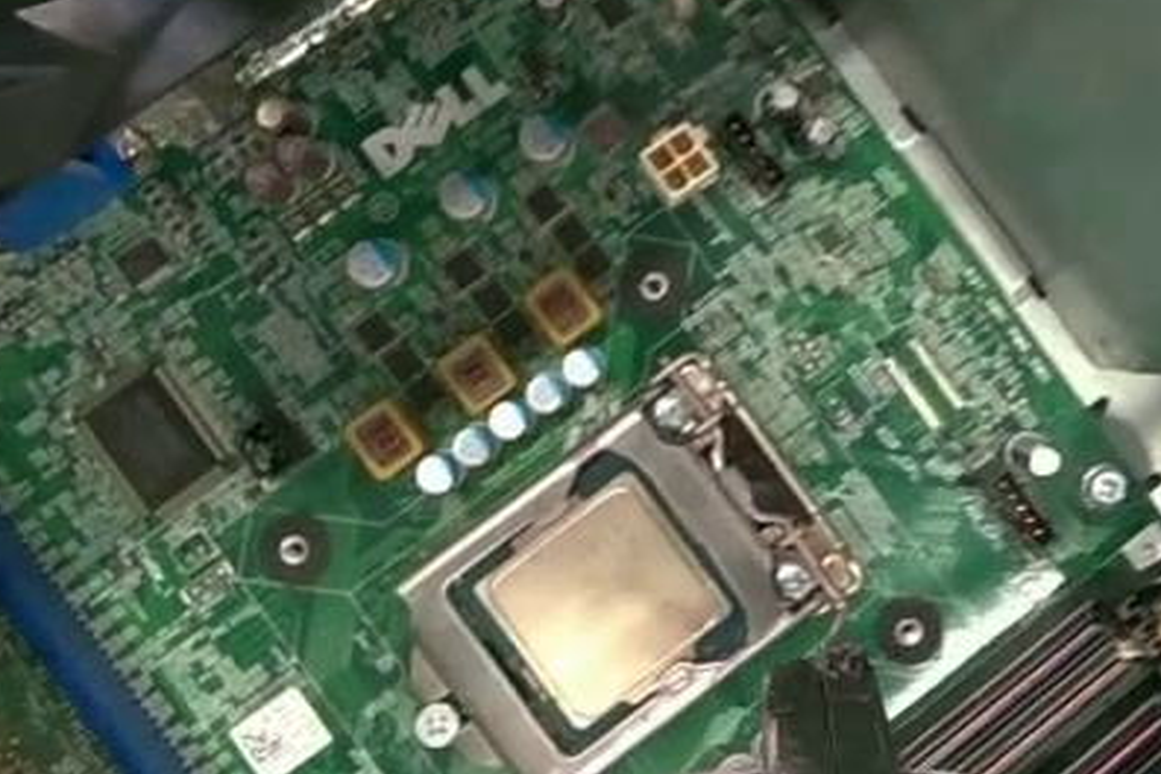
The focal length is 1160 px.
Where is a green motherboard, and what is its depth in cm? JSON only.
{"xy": [520, 332], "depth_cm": 20.4}
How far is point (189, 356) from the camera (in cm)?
19.9
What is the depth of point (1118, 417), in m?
0.223
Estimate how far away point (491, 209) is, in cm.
20.5
